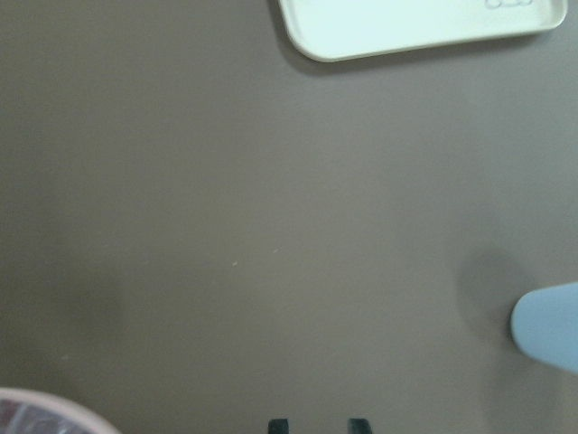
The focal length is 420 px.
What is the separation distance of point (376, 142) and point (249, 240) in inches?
5.58

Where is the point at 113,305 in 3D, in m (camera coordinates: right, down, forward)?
(-0.123, 0.060, 0.293)

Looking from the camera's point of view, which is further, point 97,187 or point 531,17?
point 531,17

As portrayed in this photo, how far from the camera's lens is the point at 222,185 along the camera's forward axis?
1.069 feet

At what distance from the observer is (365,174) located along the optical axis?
1.175ft

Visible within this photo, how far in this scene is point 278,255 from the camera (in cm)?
32.7

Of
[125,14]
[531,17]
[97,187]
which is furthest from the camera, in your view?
[531,17]

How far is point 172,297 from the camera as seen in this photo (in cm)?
30.3

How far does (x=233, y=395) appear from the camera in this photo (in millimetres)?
302

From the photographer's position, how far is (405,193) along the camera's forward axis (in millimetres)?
365

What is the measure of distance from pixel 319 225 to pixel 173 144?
0.130 meters

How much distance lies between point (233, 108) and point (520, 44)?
1.012 feet

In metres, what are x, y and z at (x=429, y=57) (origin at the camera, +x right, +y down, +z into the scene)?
(0.132, -0.153, 0.396)

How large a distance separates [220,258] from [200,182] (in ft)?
0.198

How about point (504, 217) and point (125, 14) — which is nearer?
point (125, 14)

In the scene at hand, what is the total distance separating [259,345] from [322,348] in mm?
49

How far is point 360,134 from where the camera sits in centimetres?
36.4

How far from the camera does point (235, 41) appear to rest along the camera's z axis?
1.147 ft

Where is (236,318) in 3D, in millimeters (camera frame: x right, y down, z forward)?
(-39, 73, 311)

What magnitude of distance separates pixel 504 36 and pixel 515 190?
0.512 feet

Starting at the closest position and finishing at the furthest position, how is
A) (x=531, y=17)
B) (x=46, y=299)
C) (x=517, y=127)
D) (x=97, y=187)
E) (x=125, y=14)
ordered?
(x=46, y=299) → (x=97, y=187) → (x=125, y=14) → (x=517, y=127) → (x=531, y=17)

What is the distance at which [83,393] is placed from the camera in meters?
0.279

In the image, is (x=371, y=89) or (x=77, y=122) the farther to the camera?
(x=371, y=89)
